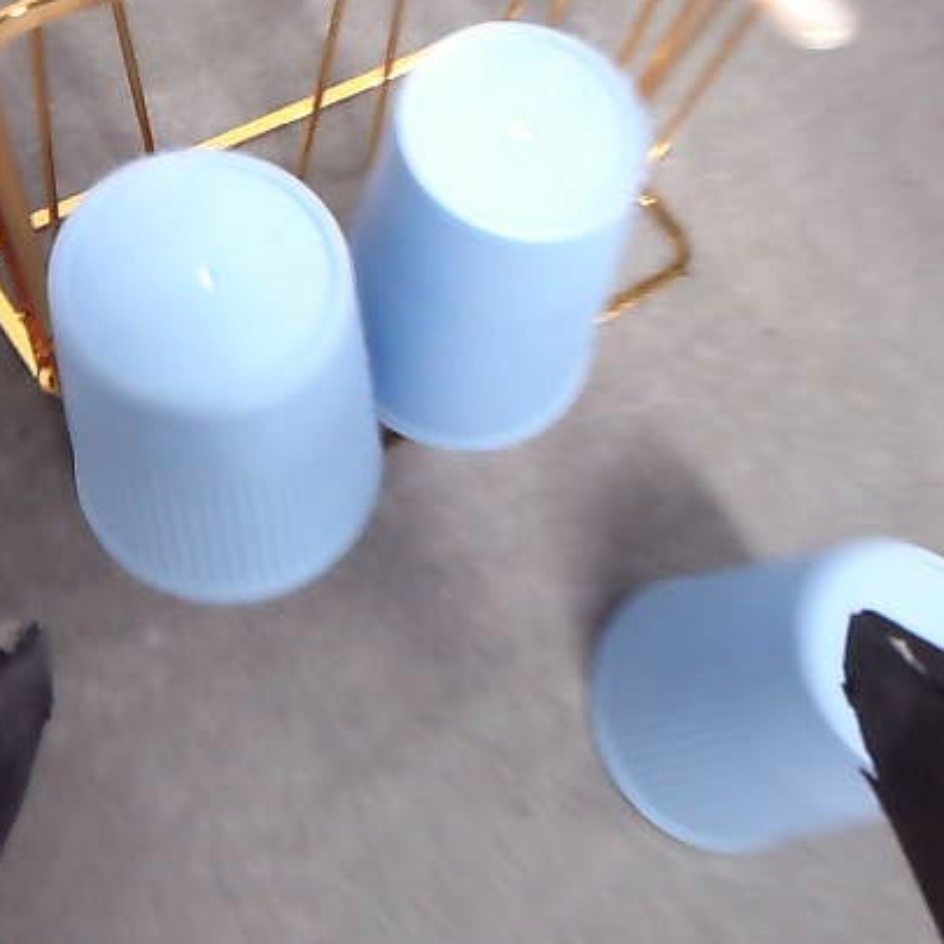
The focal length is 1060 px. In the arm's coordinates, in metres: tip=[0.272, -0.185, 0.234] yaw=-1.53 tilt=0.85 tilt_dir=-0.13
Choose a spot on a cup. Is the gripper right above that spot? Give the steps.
Cup: at (203, 290)
Where the gripper would land: (326, 824)
Gap right in the picture ≈ -0.038 m
Gap up in the picture ≈ 0.081 m
Picture right, in the arm's axes = (cos(yaw), sin(yaw)) = (cos(-1.53), sin(-1.53)) = (0.041, -0.999)
Picture up, in the arm's axes = (-sin(yaw), cos(yaw)) = (0.999, 0.041)
Move = gap right × picture right + gap up × picture up = -0.038 × (0.041, -0.999) + 0.081 × (0.999, 0.041) = (0.079, 0.041) m
Goal = tip + move = (0.272, -0.185) + (0.079, 0.041) = (0.351, -0.144) m
Length of the move = √(0.079² + 0.041²) = 0.089 m
Lined up (within 0.02 m)? 0.089 ≥ 0.02, so no
